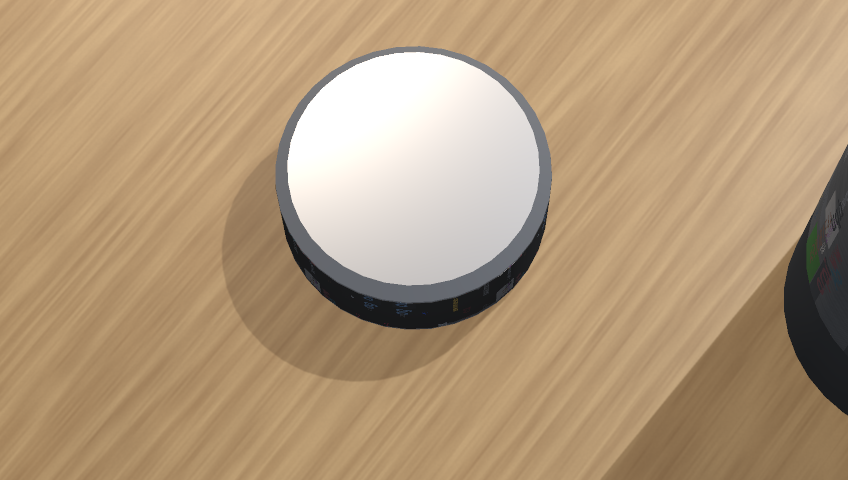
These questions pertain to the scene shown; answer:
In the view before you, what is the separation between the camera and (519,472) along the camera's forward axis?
1.936ft

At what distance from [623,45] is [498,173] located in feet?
0.269

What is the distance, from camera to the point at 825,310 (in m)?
0.558

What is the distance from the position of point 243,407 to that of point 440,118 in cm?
10.8

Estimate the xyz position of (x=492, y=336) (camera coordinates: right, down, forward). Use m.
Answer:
(0.022, 0.030, 0.605)

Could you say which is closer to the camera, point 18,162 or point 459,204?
point 459,204

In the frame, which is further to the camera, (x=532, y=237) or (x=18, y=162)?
(x=18, y=162)

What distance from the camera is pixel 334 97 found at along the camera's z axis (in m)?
0.595

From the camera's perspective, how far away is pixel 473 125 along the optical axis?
592mm

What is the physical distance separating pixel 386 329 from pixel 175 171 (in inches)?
3.44

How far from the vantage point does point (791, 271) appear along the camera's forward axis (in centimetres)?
59.9

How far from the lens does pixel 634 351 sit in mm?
603

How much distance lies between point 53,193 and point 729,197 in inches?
8.59

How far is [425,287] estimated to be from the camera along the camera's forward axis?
575mm

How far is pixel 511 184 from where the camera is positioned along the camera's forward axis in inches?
23.04

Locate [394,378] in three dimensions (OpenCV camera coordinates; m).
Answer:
(-0.009, 0.043, 0.601)
